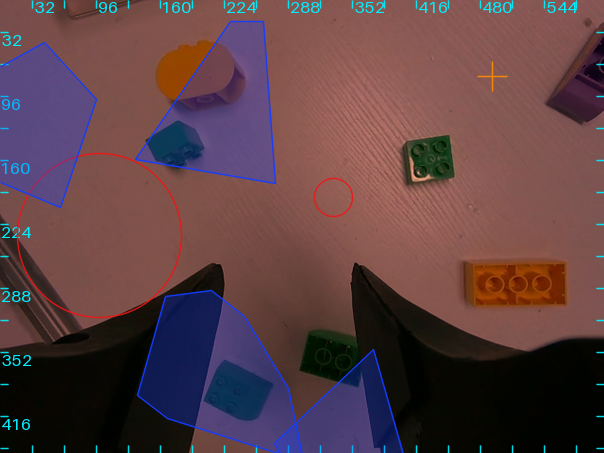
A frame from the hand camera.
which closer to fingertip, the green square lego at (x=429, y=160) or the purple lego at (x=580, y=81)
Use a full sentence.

Given the green square lego at (x=429, y=160) and the purple lego at (x=580, y=81), the closer one to the gripper is the green square lego.

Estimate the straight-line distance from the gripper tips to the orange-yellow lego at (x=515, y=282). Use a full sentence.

From the end effector fingertips to the orange-yellow lego at (x=515, y=282) it is 20.4 cm.

